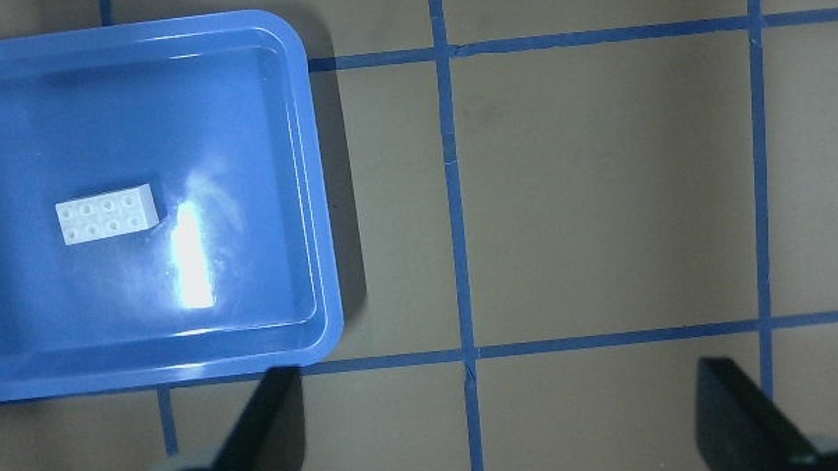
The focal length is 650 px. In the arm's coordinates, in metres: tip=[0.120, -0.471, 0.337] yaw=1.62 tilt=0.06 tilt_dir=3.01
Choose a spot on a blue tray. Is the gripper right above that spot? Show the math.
Blue tray: at (191, 107)
Spot straight below the gripper: (460, 194)
Offset right in the image ≈ -0.203 m
Offset up in the image ≈ 0.072 m
Image right, in the arm's axes = (cos(yaw), sin(yaw)) = (cos(1.62), sin(1.62)) = (-0.049, 0.999)
Image up, in the arm's axes = (-sin(yaw), cos(yaw)) = (-0.999, -0.049)
Move = offset right × image right + offset up × image up = -0.203 × (-0.049, 0.999) + 0.072 × (-0.999, -0.049) = (-0.062, -0.206) m
New position = tip + move = (0.120, -0.471) + (-0.062, -0.206) = (0.058, -0.677) m
Distance to move = √((-0.062)² + (-0.206)²) = 0.215 m
Lined up (within 0.02 m)? 0.215 ≥ 0.02, so no
